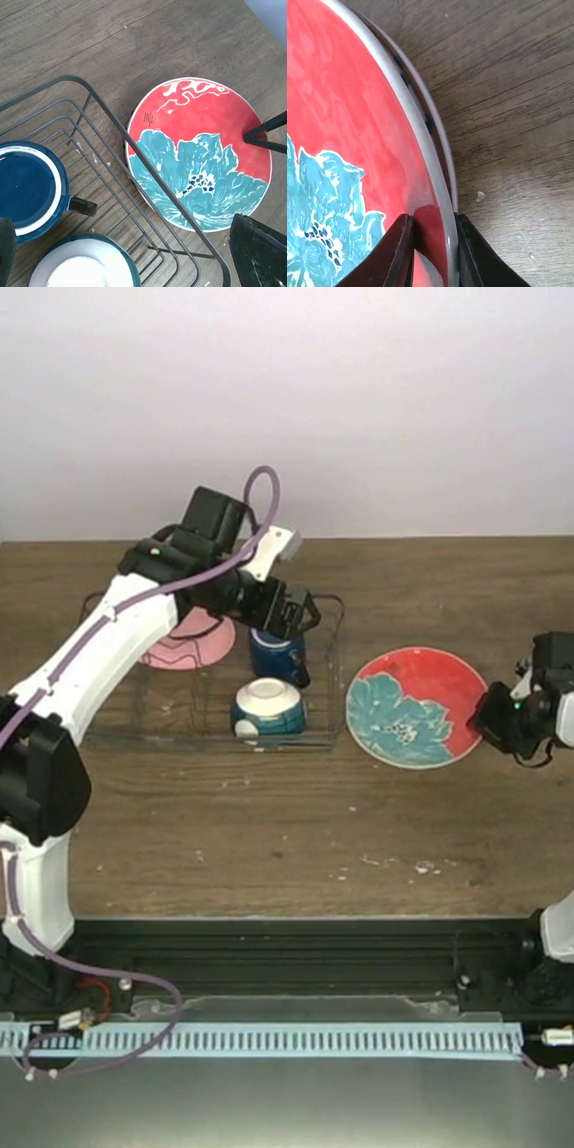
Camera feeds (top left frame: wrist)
Relative to the gripper, the bowl at pixel (x=82, y=271) is on the left.
The forward distance from the fingertips along the tool axis to the mug at pixel (x=13, y=188) is 8.1 centimetres.
The mug at pixel (x=13, y=188) lies to the gripper's left.
Measured from the camera, the bowl at pixel (x=82, y=271) is 19.9 centimetres away.
